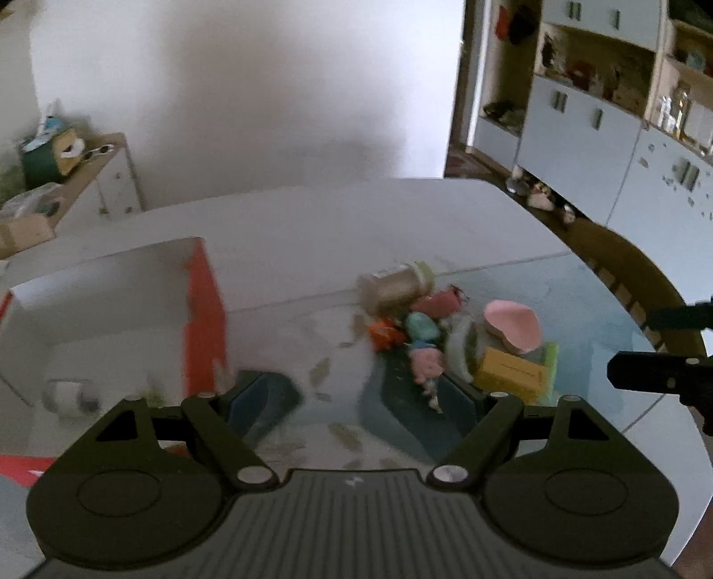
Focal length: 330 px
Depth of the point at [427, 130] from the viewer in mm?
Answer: 1228 millimetres.
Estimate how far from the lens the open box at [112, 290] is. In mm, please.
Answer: 297 millimetres.
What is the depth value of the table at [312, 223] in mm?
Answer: 506 millimetres.
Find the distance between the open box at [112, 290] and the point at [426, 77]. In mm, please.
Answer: 1257 millimetres.
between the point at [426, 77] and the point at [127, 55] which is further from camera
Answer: The point at [426, 77].
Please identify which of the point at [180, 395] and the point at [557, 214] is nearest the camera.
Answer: The point at [180, 395].
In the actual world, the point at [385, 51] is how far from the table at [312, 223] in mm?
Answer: 907 millimetres.
